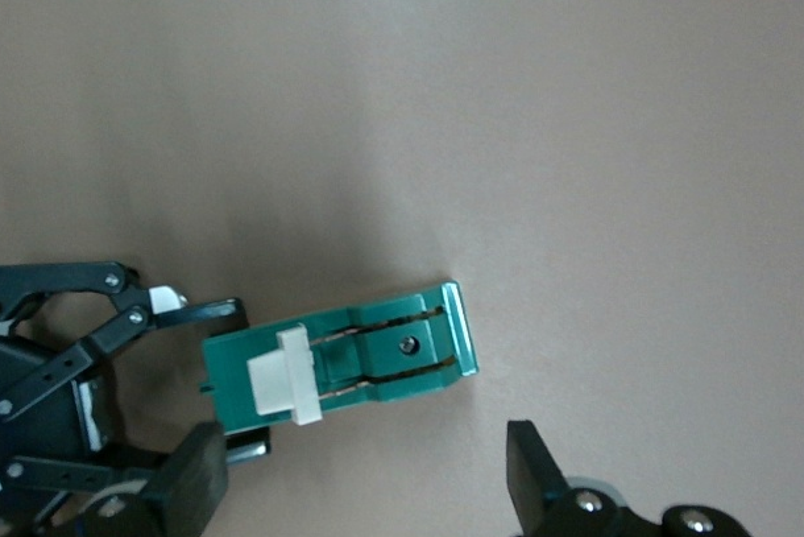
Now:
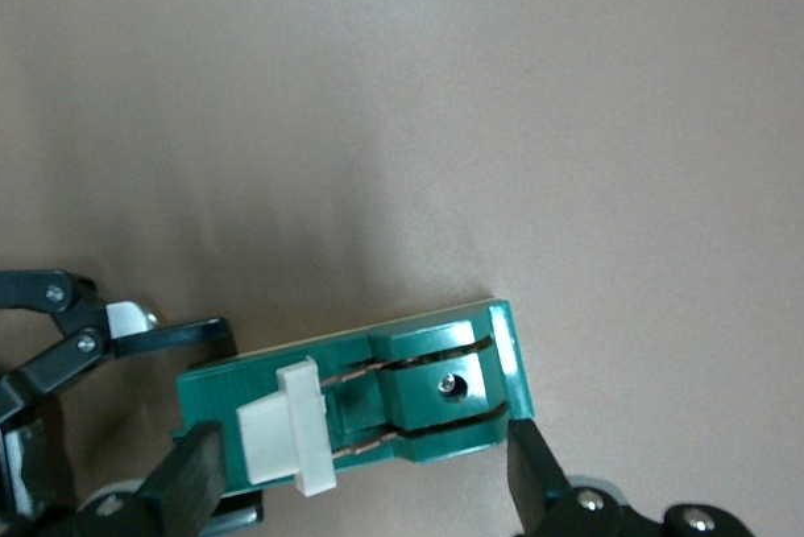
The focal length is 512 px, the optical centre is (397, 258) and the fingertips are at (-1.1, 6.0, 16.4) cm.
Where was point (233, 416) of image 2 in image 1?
[245, 367]
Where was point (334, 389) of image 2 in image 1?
[320, 348]
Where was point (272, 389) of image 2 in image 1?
[273, 348]
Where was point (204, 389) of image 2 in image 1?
[223, 350]
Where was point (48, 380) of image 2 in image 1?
[109, 344]
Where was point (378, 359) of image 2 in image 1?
[355, 326]
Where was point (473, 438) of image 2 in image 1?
[424, 384]
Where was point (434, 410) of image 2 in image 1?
[395, 363]
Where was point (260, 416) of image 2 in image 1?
[264, 365]
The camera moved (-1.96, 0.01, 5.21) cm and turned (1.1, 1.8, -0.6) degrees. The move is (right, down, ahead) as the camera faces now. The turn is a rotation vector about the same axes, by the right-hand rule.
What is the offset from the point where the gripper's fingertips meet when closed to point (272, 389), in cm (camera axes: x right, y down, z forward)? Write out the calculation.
Match in image 1: (273, 348)
Lens distortion: small
Corrected for the turn = (273, 348) rotated by (-1.1, -1.8, 0.6) degrees = (254, 358)
Shift in y = 358 - 389 = -31 px
Pixels from centre = 358 - 258 = 100 px
Depth = (focal length × move down - pixels from centre × move ahead) / shift = (512 × 0.01 - 100 × 5.21) / (-31) = (5.12 - 521) / (-31) = -515.88 / (-31) = 16.6 cm
Right of the camera = (x - centre x) × depth / focal length = (272 - 397) × 16.6 / 512 = -4.1 cm
Down from the camera = (y - centre y) × depth / focal length = (389 - 258) × 16.6 / 512 = 4.2 cm
From the fingertips = (right, down, depth) - fingertips = (-4.1, 4.2, 16.6) - (-1.1, 6.0, 16.4) = (-3.0, -1.8, 0.2) cm
Would the fingertips close on that exact spot? maybe
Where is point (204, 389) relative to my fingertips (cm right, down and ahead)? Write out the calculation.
Match in image 1: (223, 350)
Lens distortion: small
Corrected for the turn = (223, 350) rotated by (-1.1, -1.8, 0.6) degrees = (203, 359)
Shift in y = 359 - 389 = -30 px
Pixels from centre = 359 - 258 = 101 px
Depth = (focal length × move down - pixels from centre × move ahead) / shift = (512 × 0.01 - 101 × 5.21) / (-30) = (5.12 - 526.21) / (-30) = -521.09 / (-30) = 17.4 cm
Right of the camera = (x - centre x) × depth / focal length = (204 - 397) × 17.4 / 512 = -6.6 cm
Down from the camera = (y - centre y) × depth / focal length = (389 - 258) × 17.4 / 512 = 4.5 cm
From the fingertips = (right, down, depth) - fingertips = (-6.6, 4.5, 17.4) - (-1.1, 6.0, 16.4) = (-5.5, -1.5, 1.0) cm
Would the fingertips close on that exact spot? no
